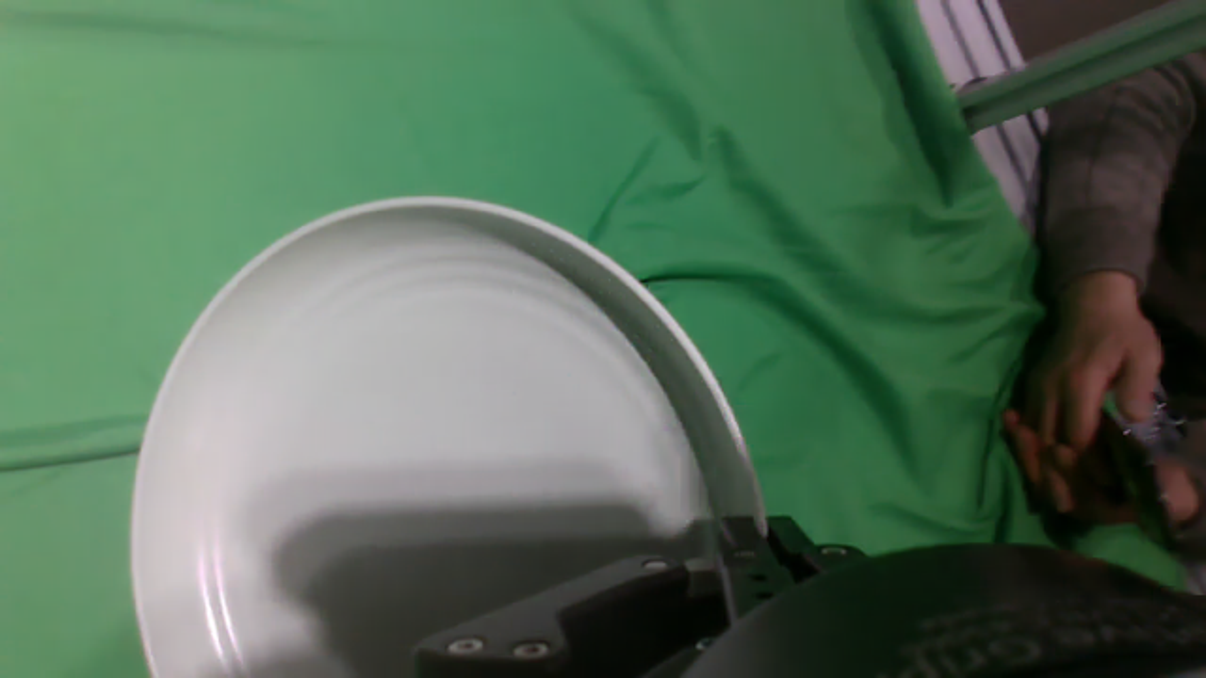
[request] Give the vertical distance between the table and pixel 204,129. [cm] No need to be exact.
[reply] 0 cm
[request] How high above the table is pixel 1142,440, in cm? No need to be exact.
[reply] 11 cm
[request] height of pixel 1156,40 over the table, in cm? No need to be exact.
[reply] 18 cm
